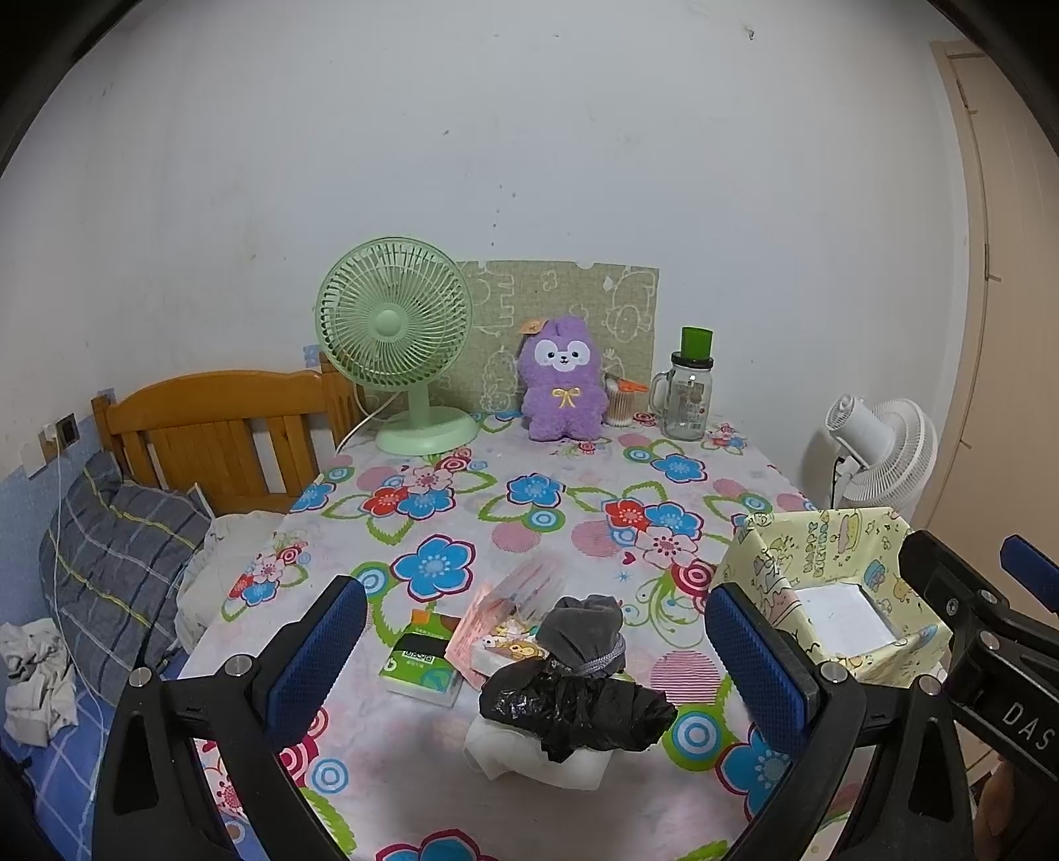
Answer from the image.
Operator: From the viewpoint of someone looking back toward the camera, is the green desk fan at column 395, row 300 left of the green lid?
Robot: no
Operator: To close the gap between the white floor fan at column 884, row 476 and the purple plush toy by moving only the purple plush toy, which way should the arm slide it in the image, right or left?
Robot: right
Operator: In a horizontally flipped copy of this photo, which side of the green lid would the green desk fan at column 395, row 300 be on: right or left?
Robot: right
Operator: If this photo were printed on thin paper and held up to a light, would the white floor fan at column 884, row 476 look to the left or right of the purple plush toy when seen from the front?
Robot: right
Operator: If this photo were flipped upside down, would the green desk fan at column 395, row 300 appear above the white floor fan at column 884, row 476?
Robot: no
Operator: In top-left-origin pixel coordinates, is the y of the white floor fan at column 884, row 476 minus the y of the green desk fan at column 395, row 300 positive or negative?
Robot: positive
